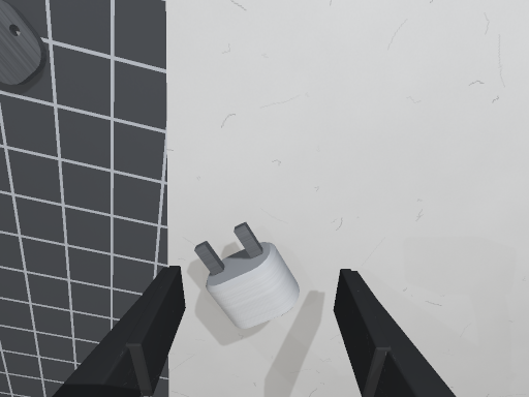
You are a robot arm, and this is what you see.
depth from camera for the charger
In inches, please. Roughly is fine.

4 inches

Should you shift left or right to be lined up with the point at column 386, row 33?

right

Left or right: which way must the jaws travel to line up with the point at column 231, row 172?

left

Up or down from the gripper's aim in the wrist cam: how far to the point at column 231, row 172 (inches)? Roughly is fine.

2 inches up

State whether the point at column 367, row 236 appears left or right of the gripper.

right

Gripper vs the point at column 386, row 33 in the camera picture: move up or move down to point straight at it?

up

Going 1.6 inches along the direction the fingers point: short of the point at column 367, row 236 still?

no

